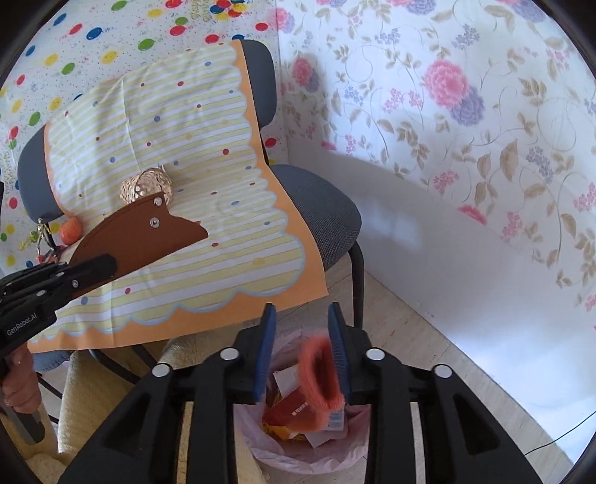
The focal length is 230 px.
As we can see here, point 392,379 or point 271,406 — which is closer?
point 392,379

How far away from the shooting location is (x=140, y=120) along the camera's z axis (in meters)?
0.352

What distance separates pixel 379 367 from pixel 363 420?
1.200 feet

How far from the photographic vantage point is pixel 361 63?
425mm

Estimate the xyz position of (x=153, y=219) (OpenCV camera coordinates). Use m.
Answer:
(-0.117, -0.028, 0.155)

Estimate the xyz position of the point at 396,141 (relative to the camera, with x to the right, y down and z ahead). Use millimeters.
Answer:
(241, -282, 490)

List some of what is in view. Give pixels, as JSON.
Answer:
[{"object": "pink-lined bin", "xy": [335, 458]}, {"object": "fuzzy orange scrap", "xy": [319, 376]}]

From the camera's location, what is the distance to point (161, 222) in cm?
16.1

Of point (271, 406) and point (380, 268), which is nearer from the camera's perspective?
point (271, 406)

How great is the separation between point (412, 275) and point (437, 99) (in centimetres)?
50.9

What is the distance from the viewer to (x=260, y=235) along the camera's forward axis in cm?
30.6

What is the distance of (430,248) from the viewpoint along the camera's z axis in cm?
55.4

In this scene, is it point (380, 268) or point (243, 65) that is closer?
point (243, 65)

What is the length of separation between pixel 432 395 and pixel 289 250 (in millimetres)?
237

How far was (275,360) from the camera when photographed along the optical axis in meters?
0.419

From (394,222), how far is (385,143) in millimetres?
230

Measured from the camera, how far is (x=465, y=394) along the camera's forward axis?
49 mm

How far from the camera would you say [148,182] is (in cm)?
33.5
